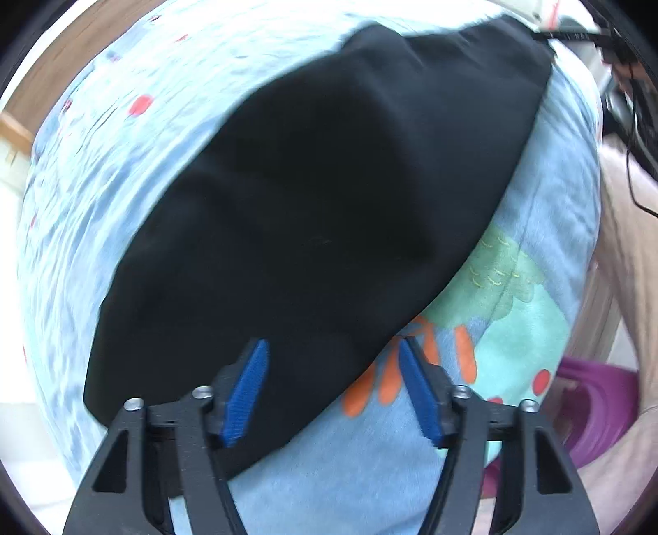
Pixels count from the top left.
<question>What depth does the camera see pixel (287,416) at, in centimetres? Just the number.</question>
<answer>18.1</answer>
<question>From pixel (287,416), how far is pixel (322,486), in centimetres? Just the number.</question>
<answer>7.7</answer>
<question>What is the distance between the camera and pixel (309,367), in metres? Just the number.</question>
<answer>0.178</answer>
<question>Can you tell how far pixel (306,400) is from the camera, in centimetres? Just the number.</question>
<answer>18.1</answer>
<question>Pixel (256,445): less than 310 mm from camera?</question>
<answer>Yes.</answer>
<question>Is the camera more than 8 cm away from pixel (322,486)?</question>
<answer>Yes.</answer>
